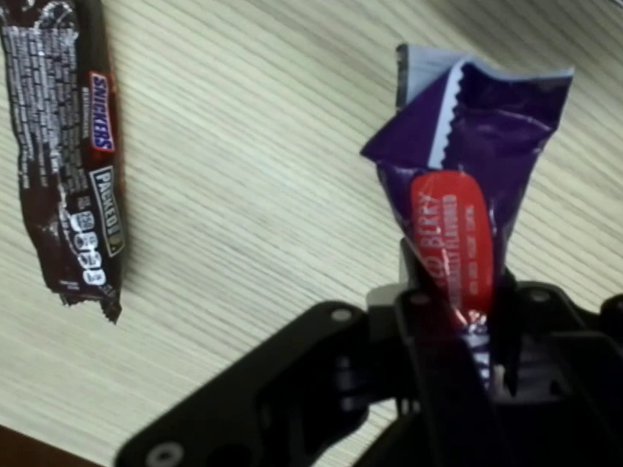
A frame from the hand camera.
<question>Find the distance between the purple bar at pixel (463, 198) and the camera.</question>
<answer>13.4 cm</answer>
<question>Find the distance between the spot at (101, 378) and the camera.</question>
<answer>28.7 cm</answer>
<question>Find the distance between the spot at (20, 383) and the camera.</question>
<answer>28.9 cm</answer>
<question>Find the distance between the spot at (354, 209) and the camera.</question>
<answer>24.9 cm</answer>
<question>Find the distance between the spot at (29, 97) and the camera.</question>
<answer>20.2 cm</answer>
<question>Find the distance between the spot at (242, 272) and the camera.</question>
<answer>26.2 cm</answer>
